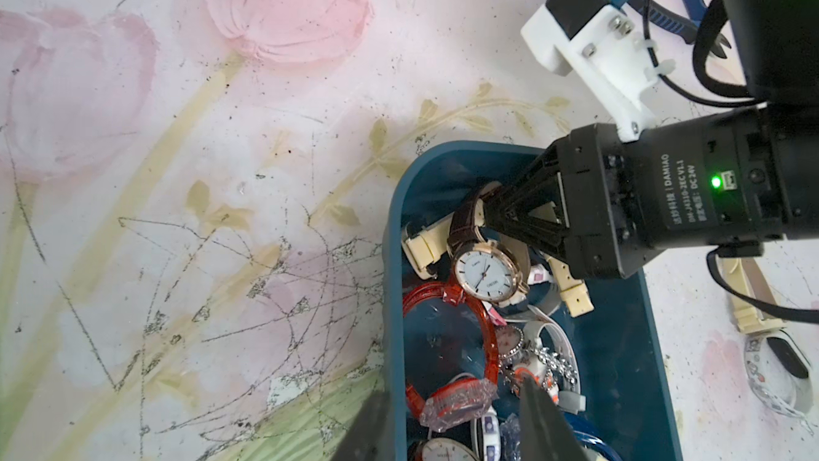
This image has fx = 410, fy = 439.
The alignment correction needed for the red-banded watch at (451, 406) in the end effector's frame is 0.3 centimetres to the left and 10.3 centimetres down.
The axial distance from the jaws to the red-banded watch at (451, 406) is 7.7 centimetres.
